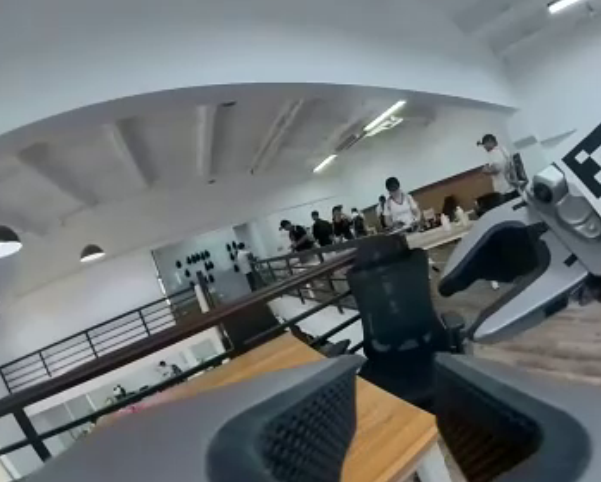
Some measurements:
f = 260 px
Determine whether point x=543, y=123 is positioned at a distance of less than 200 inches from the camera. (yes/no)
yes
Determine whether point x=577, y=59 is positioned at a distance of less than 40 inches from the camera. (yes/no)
no
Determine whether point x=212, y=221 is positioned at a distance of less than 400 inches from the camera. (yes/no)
yes
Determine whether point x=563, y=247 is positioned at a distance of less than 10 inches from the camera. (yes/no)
yes
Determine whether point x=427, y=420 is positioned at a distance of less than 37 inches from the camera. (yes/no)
yes
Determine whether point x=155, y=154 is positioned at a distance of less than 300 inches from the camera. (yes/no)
yes
